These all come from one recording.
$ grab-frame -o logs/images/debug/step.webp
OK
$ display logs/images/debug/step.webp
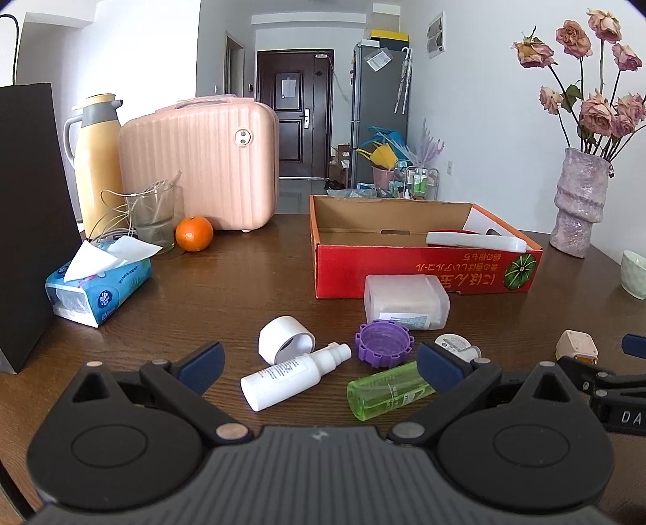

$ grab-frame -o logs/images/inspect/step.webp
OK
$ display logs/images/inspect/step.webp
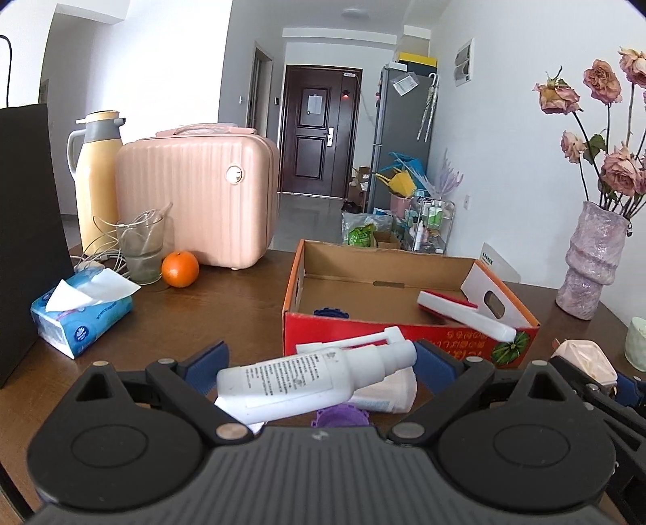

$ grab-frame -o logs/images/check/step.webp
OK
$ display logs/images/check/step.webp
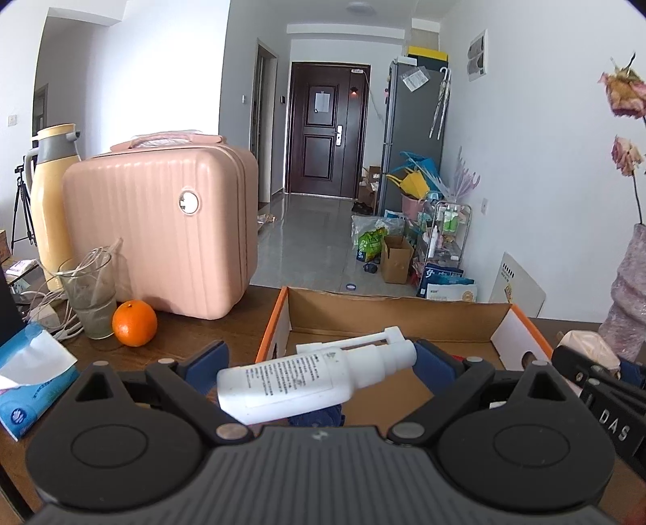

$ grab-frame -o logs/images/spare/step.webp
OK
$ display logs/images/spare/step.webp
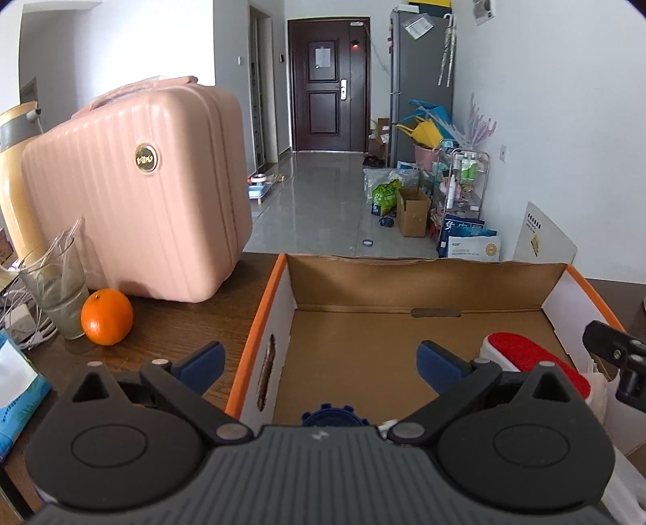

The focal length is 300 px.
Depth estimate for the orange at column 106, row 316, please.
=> 0.8 feet
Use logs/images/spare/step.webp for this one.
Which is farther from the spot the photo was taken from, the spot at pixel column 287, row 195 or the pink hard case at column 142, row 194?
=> The spot at pixel column 287, row 195
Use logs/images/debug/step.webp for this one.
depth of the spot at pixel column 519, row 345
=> 0.9 feet
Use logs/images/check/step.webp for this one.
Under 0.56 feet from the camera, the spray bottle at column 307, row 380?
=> Yes
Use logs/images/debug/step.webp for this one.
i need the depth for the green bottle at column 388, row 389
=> 0.7 feet
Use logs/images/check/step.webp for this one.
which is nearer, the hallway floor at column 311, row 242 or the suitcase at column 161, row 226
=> The suitcase
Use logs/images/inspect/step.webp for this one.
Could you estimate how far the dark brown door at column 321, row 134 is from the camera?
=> 14.1 feet
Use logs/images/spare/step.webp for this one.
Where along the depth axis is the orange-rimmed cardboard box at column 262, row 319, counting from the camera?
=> 0.7 feet
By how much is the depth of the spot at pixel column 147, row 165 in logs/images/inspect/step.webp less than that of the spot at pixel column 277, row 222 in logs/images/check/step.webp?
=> 9.4 feet
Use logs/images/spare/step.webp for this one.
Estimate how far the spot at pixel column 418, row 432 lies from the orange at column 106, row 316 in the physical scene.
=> 1.0 feet
